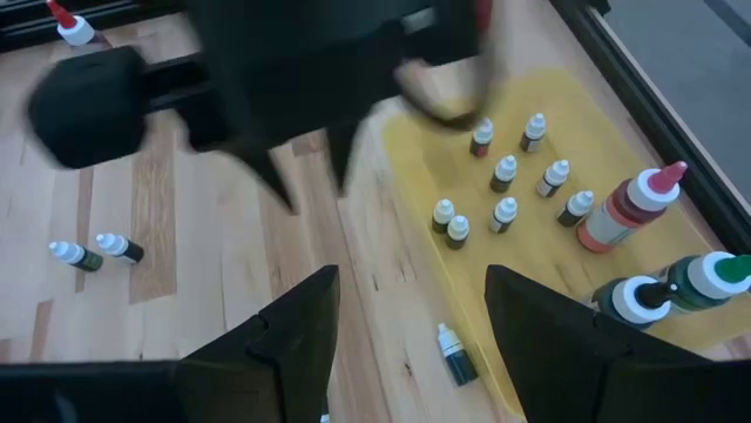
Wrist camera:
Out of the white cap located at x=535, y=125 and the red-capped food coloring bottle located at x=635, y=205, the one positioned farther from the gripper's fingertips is the white cap.
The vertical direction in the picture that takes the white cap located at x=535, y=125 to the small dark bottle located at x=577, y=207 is down.
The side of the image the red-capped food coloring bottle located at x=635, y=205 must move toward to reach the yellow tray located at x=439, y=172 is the left.
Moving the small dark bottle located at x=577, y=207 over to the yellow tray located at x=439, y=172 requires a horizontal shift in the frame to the left.
